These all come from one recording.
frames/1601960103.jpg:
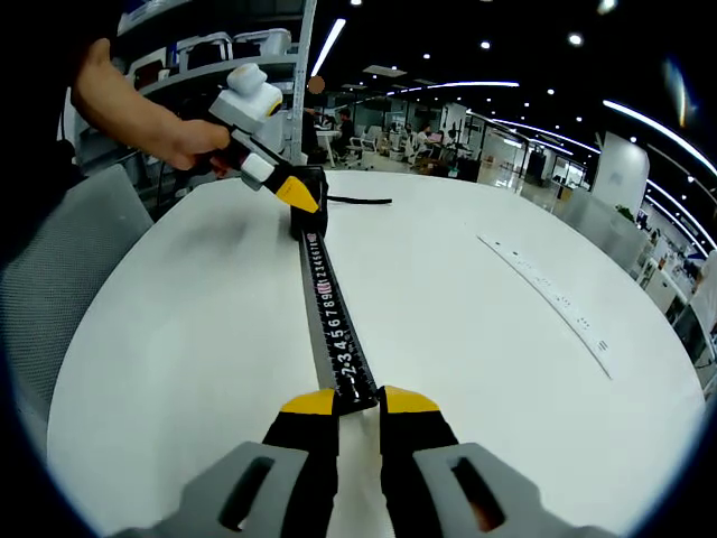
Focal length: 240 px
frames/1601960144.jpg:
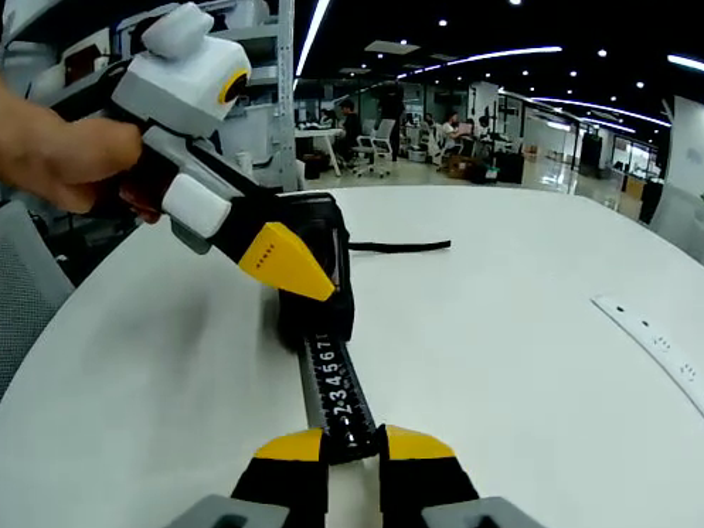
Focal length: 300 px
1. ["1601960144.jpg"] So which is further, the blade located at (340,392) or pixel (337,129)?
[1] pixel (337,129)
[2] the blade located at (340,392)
[1] pixel (337,129)
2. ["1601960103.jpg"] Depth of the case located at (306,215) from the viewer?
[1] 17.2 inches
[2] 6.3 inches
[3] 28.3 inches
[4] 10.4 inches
[4] 10.4 inches
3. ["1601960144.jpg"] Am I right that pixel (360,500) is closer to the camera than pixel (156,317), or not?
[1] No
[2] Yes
[2] Yes
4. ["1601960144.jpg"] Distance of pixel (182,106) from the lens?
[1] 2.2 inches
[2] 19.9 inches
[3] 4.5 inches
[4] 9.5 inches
[3] 4.5 inches
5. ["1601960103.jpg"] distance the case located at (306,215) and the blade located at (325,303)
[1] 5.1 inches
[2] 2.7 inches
[1] 5.1 inches
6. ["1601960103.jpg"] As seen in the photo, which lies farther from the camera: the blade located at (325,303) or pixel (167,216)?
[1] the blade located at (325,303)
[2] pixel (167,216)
[2] pixel (167,216)
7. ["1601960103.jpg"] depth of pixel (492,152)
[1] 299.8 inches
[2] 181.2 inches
[2] 181.2 inches
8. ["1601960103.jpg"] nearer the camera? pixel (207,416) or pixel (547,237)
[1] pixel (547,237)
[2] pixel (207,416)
[2] pixel (207,416)
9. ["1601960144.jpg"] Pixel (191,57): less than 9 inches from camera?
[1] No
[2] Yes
[2] Yes
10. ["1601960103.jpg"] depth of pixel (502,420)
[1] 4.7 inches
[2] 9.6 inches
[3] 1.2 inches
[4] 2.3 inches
[1] 4.7 inches
